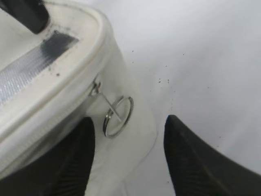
Input: Tell me how the hand must move, in its own frame, to be at the zipper @ (96,88).
Output: 1.7 cm left, 3.2 cm up and 0.6 cm back.
